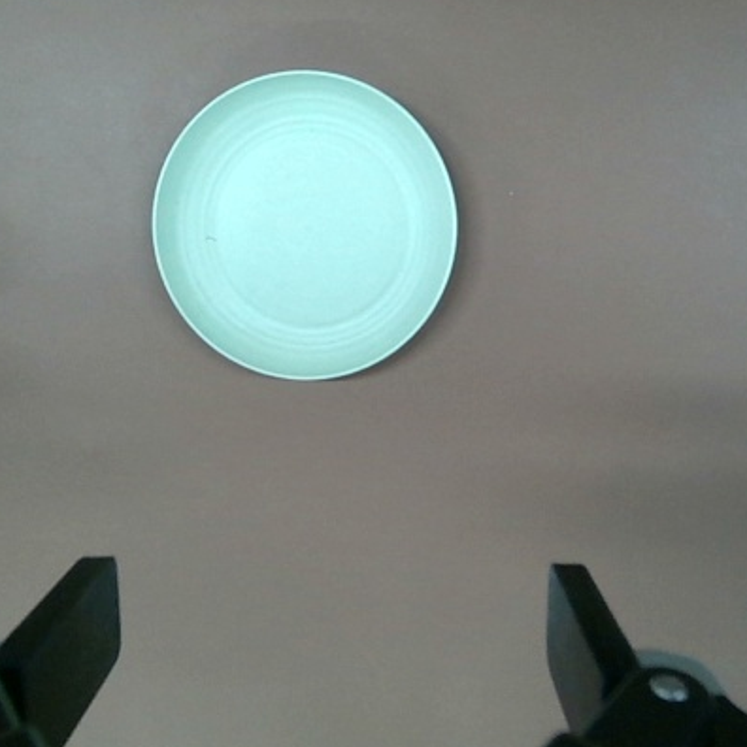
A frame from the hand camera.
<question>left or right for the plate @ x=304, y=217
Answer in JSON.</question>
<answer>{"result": "left"}</answer>
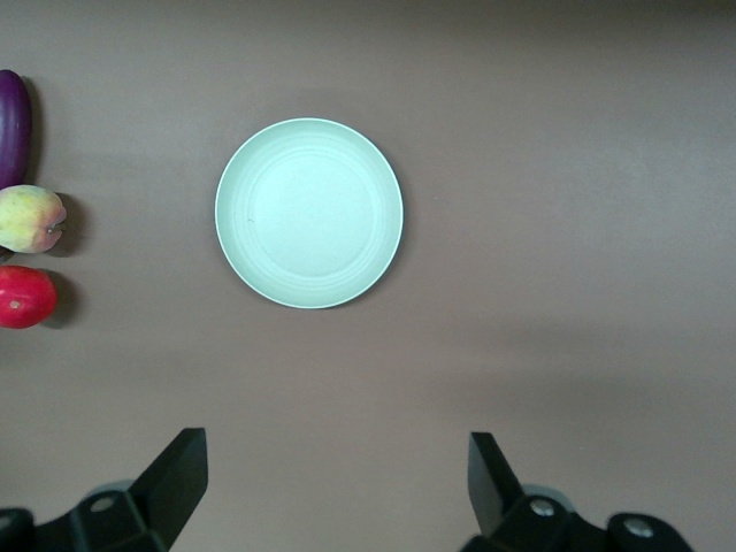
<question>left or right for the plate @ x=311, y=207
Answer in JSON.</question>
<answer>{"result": "left"}</answer>
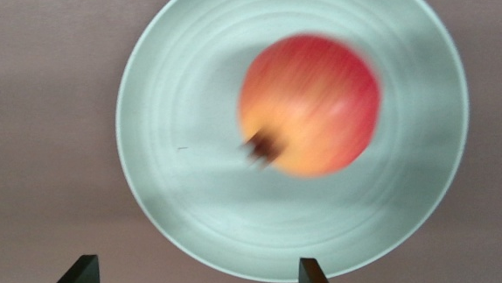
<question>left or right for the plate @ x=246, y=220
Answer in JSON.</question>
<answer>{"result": "right"}</answer>
